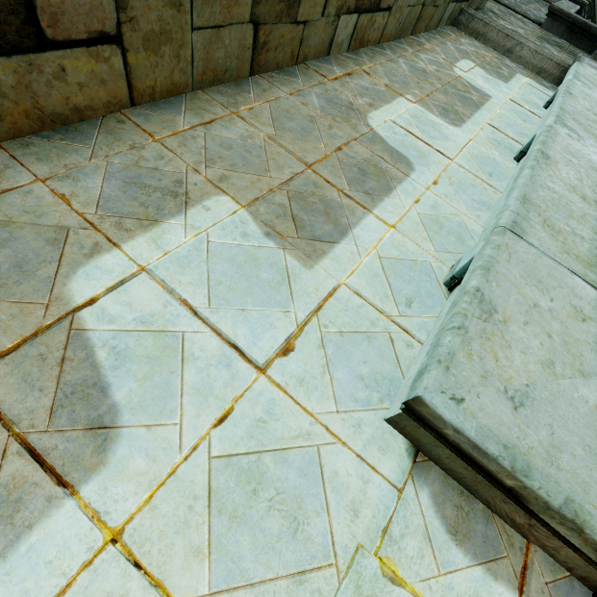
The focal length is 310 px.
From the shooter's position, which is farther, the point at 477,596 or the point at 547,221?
the point at 547,221

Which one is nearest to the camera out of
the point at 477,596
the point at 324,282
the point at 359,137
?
the point at 477,596

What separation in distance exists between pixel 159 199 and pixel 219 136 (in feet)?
3.32

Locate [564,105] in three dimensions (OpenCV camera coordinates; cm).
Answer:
(387, -281, 446)

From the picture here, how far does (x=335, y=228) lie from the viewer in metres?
2.61

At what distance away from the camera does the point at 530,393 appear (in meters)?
1.43

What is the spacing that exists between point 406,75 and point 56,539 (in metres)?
6.58

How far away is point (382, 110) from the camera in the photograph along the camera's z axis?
4.14 m

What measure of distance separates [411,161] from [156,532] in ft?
12.9

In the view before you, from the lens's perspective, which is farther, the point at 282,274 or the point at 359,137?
the point at 359,137

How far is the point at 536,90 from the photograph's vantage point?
6.89m

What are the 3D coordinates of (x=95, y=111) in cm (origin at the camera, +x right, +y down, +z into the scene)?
(-164, -152, 251)

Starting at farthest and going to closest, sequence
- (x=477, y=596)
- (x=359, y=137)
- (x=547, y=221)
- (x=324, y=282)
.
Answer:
(x=359, y=137) > (x=547, y=221) > (x=324, y=282) > (x=477, y=596)

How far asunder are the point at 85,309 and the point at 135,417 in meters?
0.68

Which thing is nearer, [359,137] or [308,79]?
[359,137]

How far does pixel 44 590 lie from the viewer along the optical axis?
110cm

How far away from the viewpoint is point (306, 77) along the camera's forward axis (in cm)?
402

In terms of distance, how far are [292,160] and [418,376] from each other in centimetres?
235

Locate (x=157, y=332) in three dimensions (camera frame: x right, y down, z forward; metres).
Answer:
(-0.80, 0.19, 1.74)

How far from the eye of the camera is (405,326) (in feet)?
7.25

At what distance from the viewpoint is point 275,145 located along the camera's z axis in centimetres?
301

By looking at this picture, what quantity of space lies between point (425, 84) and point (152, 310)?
5.75 meters

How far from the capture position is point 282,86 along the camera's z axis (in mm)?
3711
